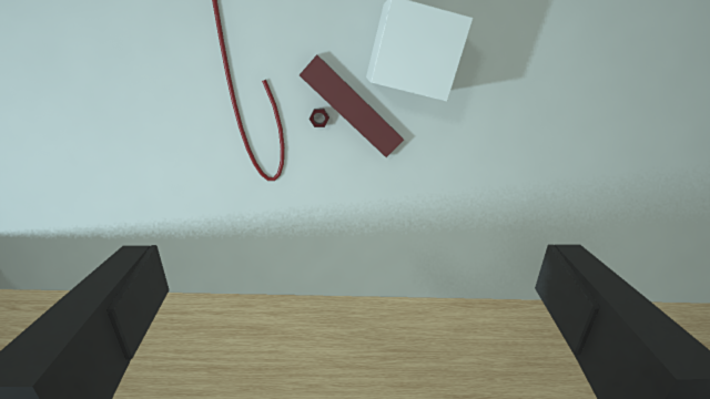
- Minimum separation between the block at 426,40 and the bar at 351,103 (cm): 1.6
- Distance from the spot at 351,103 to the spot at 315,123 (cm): 3.7
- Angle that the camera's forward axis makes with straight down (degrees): 20
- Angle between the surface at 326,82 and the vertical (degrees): 90
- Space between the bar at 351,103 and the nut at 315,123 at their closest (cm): 0.7
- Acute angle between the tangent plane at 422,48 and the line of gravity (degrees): 90
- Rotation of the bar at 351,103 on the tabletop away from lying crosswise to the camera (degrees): 44
